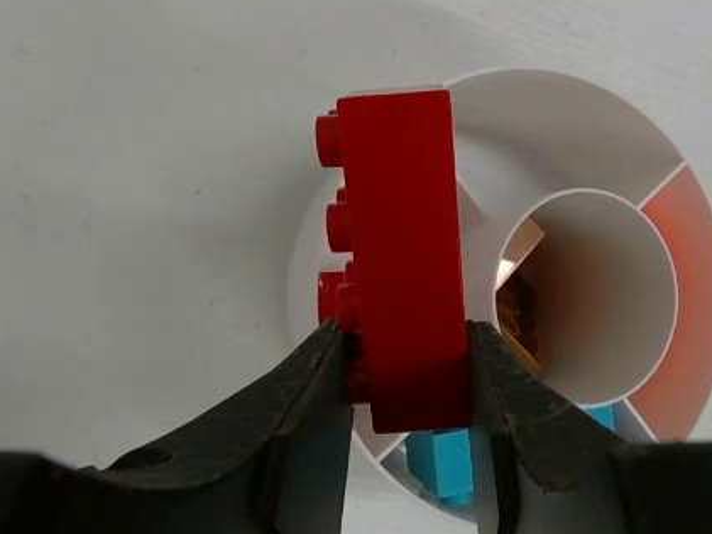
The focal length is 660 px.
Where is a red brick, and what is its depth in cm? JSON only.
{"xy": [405, 254], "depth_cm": 12.0}
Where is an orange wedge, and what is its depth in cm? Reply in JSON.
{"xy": [695, 305], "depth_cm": 24.0}
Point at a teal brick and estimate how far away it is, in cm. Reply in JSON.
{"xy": [445, 460], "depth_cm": 20.0}
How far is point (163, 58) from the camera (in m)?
0.261
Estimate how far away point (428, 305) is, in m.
0.123
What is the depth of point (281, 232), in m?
0.274
